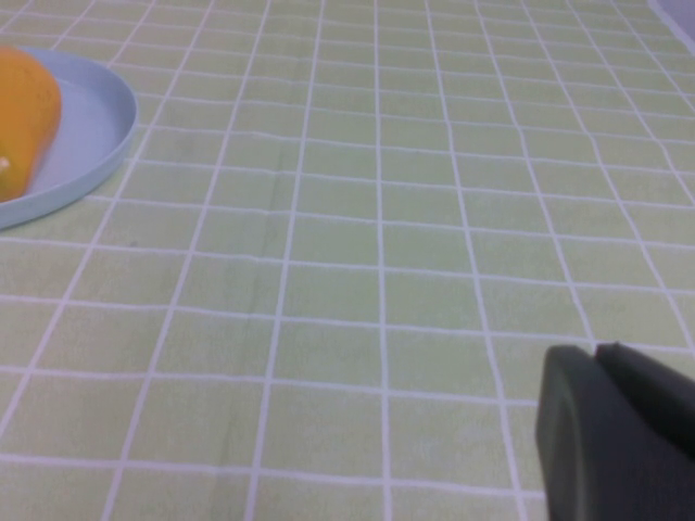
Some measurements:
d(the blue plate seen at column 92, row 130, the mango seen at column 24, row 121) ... 7 centimetres
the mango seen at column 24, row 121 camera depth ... 34 centimetres
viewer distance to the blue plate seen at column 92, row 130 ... 41 centimetres
